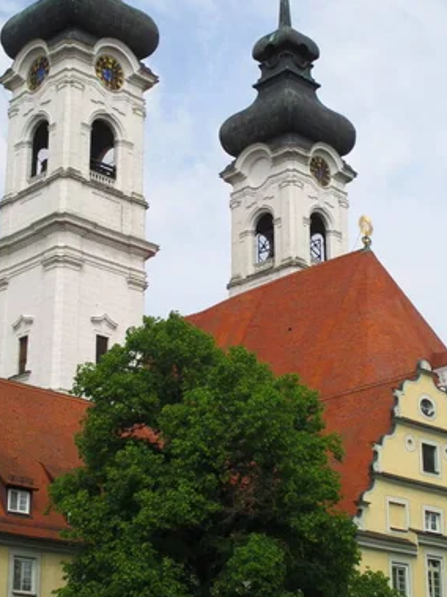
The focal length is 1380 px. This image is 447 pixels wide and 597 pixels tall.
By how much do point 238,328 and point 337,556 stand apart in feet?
69.4

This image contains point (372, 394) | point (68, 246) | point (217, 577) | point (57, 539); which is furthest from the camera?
point (68, 246)

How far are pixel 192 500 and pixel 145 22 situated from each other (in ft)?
116

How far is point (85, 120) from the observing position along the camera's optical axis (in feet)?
183

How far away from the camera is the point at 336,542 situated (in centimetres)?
2788

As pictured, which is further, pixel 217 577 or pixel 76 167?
pixel 76 167

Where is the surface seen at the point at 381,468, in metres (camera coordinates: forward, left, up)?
(36.65, -4.18, -4.50)

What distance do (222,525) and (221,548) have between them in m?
0.57

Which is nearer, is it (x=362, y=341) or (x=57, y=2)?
(x=362, y=341)

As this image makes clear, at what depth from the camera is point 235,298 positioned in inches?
2009

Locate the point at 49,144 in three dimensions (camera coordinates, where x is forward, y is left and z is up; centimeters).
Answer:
(5551, 699, 620)

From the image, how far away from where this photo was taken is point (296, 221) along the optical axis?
213 ft

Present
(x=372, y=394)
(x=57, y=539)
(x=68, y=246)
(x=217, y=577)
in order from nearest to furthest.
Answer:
(x=217, y=577) < (x=57, y=539) < (x=372, y=394) < (x=68, y=246)

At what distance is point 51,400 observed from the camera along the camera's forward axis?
38747mm

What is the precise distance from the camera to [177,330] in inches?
1179

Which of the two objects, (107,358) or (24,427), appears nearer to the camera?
(107,358)

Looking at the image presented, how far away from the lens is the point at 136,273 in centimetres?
5503

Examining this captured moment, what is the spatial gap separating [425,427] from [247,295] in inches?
527

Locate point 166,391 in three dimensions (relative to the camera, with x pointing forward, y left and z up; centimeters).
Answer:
(2973, 123, -200)

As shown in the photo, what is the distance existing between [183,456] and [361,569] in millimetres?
9197

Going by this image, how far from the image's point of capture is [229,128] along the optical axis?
227 feet

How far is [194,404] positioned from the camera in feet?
92.8

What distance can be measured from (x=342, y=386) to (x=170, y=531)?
1494 cm
